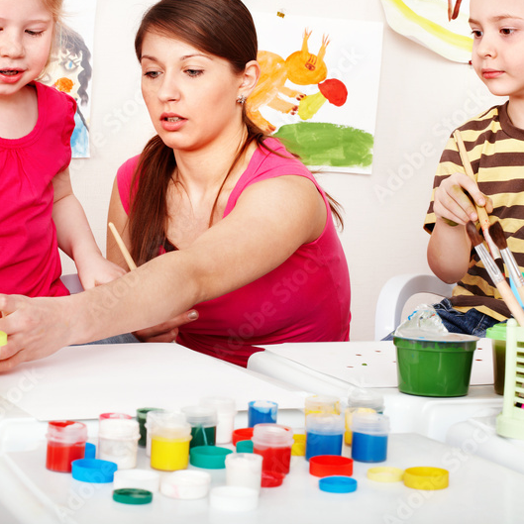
The real-world width of the green paint container located at <435, 366> is close to 8 cm.
The distance from the camera to the green paint container located at <435, 366> comes out to 140 cm.
